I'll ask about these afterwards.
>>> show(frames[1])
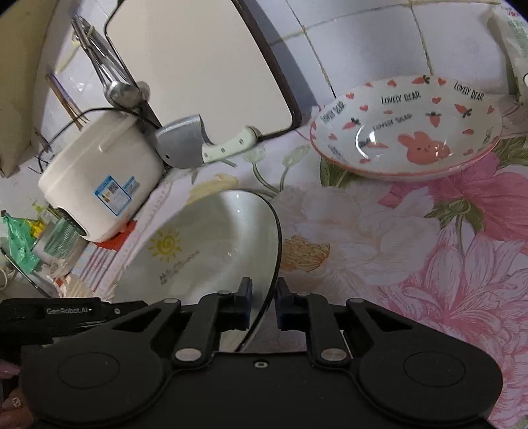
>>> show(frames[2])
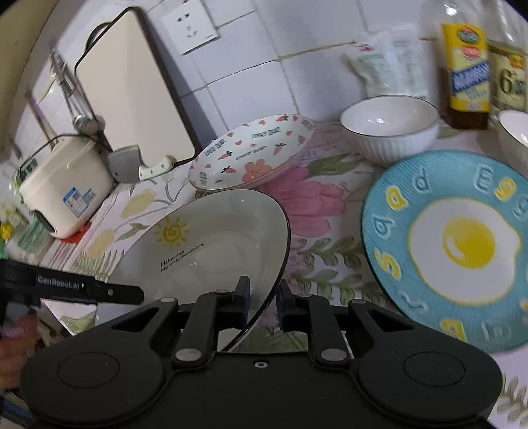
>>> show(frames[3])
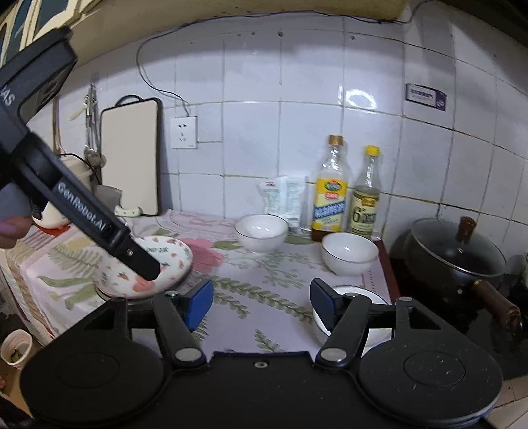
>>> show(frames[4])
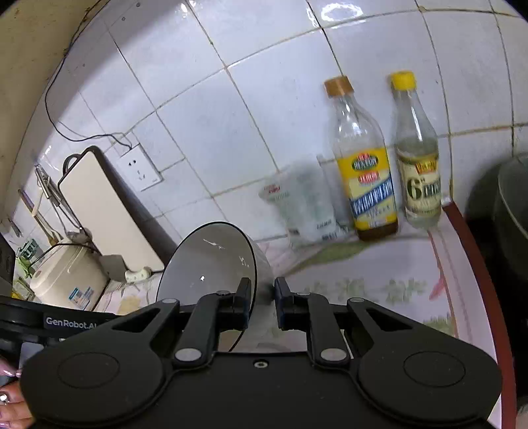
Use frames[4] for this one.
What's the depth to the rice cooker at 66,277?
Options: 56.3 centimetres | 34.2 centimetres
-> 56.3 centimetres
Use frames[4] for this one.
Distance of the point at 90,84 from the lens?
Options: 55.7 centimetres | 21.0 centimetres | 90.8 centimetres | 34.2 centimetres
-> 34.2 centimetres
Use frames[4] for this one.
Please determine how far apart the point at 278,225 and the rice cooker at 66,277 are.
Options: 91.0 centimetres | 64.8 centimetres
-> 64.8 centimetres
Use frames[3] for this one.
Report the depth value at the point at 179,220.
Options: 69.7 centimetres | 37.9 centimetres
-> 69.7 centimetres
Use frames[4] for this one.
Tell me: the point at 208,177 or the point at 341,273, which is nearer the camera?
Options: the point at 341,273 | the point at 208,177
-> the point at 341,273
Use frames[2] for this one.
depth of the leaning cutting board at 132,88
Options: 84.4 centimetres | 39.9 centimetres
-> 39.9 centimetres
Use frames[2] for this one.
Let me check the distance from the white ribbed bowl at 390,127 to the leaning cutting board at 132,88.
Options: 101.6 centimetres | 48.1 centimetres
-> 48.1 centimetres
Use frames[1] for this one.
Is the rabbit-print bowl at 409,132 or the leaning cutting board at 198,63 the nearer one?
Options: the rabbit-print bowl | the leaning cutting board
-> the rabbit-print bowl
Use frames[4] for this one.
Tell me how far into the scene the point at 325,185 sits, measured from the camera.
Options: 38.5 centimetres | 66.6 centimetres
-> 38.5 centimetres
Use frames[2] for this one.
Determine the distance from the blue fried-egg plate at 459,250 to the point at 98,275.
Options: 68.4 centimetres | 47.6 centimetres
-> 47.6 centimetres
